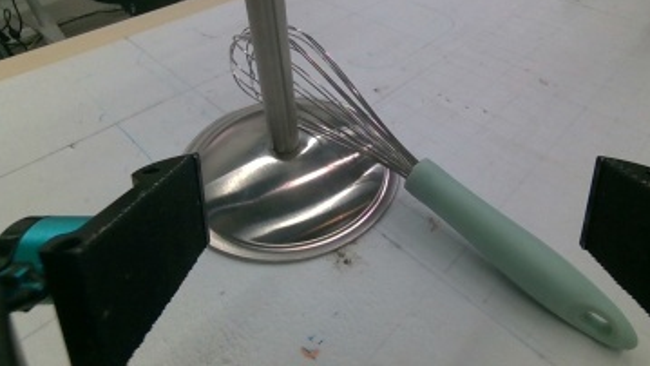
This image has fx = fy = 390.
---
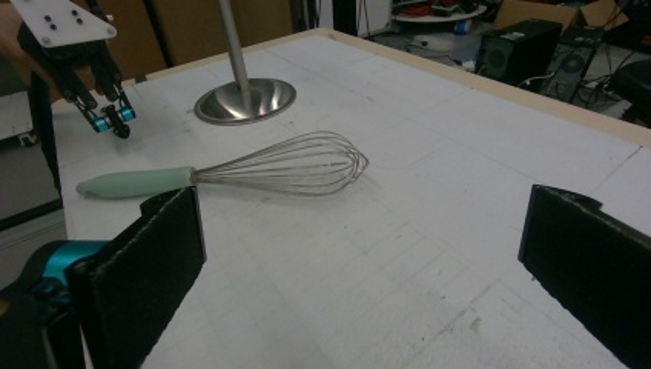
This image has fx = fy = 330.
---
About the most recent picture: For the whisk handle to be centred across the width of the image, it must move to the right.
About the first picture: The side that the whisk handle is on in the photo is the right.
